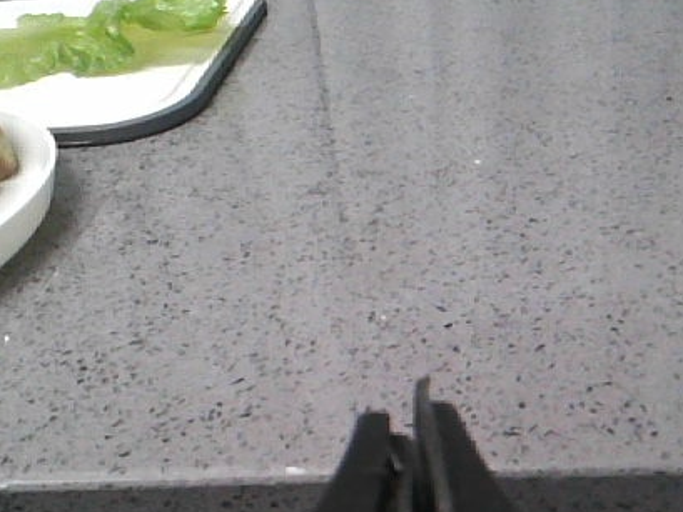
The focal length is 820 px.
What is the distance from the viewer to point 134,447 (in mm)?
213

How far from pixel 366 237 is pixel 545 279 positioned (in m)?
0.07

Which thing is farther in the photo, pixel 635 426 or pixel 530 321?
pixel 530 321

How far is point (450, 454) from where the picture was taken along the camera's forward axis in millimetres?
97

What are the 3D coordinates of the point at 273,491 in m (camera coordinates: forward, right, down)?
(0.199, -0.016, 0.056)

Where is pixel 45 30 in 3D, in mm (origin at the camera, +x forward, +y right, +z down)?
(465, -162, -124)

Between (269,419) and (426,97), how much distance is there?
22.1 centimetres

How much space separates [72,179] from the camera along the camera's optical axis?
0.35 metres

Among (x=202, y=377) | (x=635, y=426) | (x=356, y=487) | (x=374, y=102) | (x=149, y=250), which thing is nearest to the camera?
(x=356, y=487)

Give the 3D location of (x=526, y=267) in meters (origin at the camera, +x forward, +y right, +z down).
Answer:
(0.261, 0.059, 0.004)

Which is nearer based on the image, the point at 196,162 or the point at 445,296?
the point at 445,296

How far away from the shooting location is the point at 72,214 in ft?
1.07

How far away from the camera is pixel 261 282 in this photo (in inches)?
10.64

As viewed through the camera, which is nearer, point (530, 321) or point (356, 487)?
point (356, 487)

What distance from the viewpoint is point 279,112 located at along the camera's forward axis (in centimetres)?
39.5

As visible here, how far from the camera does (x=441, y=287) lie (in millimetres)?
256

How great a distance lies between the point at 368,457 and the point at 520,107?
0.982 feet

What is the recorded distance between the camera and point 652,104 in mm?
358

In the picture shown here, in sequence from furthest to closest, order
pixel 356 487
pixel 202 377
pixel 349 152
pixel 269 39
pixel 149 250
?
1. pixel 269 39
2. pixel 349 152
3. pixel 149 250
4. pixel 202 377
5. pixel 356 487

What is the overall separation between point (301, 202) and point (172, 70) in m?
0.17

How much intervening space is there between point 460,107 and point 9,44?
0.802ft

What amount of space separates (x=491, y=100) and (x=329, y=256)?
14.4 centimetres

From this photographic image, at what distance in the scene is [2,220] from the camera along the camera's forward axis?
0.914 feet
